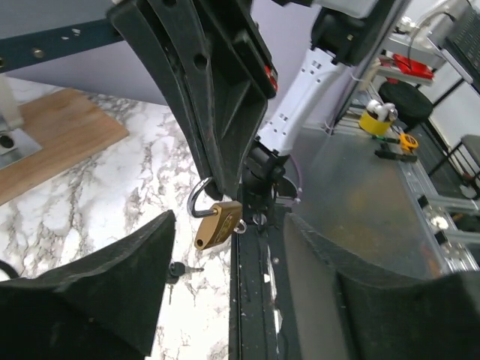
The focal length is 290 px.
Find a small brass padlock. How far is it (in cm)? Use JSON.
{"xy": [215, 229], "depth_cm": 20.5}
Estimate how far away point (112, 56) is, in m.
0.738
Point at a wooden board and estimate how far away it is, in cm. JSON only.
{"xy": [64, 121], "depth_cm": 68.0}
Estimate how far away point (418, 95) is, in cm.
158.2
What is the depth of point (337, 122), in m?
0.889
